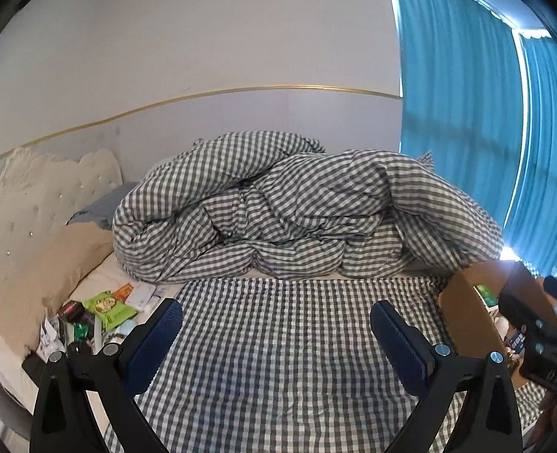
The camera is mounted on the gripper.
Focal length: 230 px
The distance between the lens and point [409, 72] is 42.5 inches.
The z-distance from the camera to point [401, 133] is 51.2 inches.
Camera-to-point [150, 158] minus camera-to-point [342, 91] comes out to 8.7 inches.
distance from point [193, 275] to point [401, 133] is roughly 58.6 inches
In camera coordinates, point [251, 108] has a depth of 48.6 inches.
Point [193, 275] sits 23.8 inches from the camera.
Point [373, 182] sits 19.5 inches from the camera.
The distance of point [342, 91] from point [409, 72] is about 21.5 inches.
